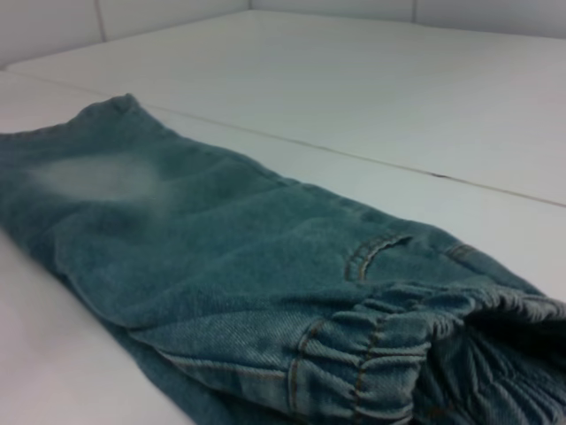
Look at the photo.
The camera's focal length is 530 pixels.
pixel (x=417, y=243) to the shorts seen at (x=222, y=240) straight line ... 11.7 centimetres
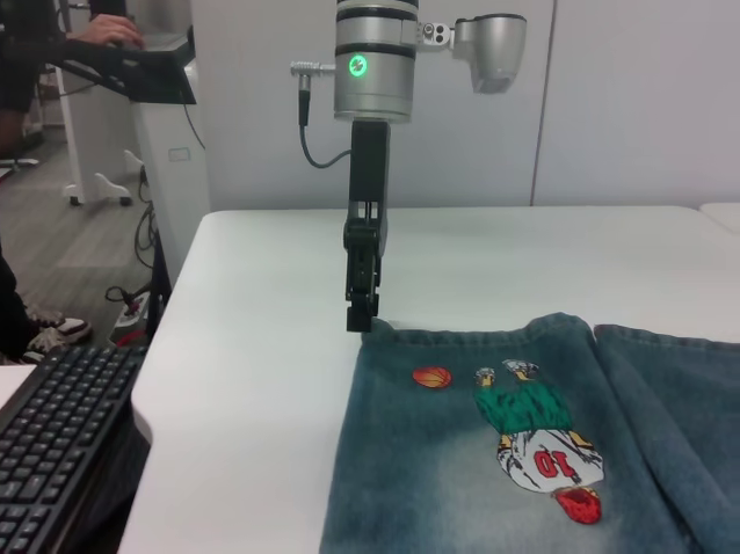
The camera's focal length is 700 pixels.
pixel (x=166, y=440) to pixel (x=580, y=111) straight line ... 61.0 centimetres
